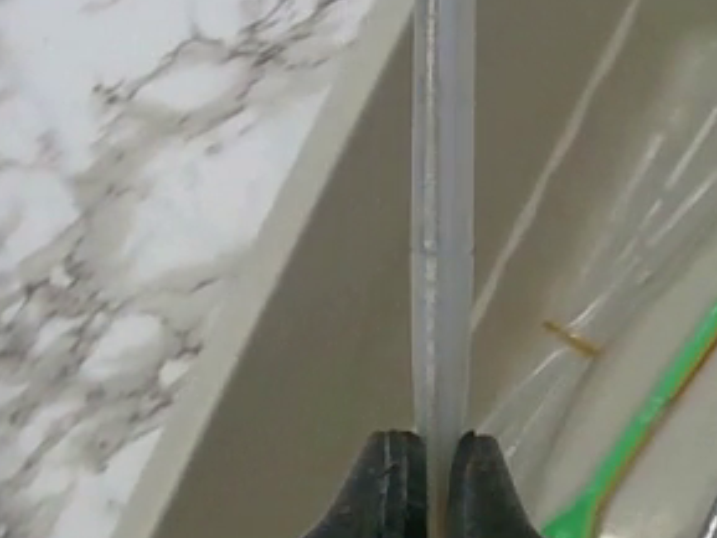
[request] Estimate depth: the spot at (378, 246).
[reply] 28.0cm
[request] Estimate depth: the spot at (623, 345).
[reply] 35.3cm
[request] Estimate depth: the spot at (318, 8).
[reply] 44.0cm
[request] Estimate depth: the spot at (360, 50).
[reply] 25.6cm
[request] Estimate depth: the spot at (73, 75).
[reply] 49.4cm
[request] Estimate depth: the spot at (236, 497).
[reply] 27.8cm
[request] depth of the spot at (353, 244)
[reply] 27.3cm
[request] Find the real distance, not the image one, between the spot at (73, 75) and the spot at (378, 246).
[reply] 26.2cm
